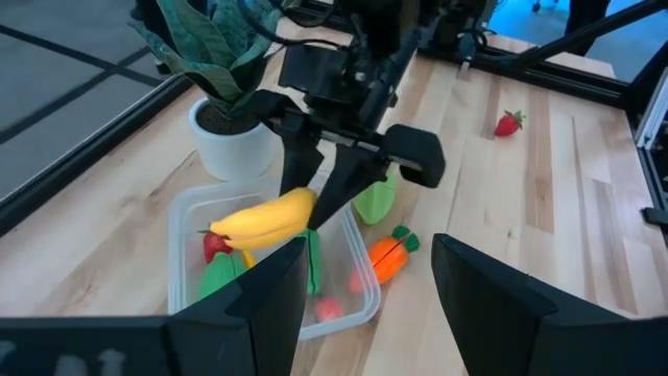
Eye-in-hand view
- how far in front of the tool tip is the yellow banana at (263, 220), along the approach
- About 13.1 cm.
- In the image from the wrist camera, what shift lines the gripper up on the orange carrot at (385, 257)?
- 3.8 cm right and 12.6 cm down to line up with the orange carrot at (385, 257).
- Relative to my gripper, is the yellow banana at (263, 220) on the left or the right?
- It's left for the yellow banana at (263, 220).
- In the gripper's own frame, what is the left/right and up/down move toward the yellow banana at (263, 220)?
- To center the yellow banana at (263, 220) on the tool axis, the gripper moves 6.5 cm left and 5.0 cm down.
